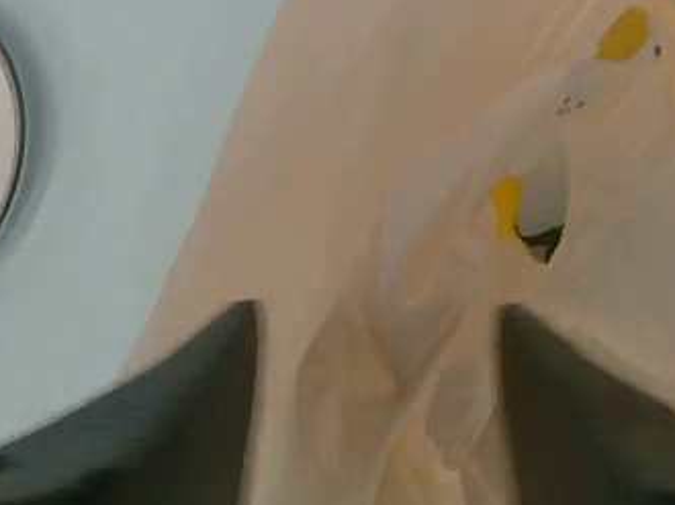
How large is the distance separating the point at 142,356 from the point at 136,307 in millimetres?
27

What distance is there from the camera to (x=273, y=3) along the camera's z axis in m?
0.432

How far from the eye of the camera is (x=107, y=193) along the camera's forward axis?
43.3 cm

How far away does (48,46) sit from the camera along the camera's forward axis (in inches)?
17.95

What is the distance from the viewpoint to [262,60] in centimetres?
42.8

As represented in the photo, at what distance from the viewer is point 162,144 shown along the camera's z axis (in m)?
0.431

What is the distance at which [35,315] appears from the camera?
43.0cm

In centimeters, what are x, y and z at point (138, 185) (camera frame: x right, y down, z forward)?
(-10.7, -3.7, 43.0)

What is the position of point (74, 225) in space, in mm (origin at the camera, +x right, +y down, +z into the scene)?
(-141, -15, 434)

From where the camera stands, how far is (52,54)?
0.454 metres

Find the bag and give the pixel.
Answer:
(538, 142)

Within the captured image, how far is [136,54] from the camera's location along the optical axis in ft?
1.454
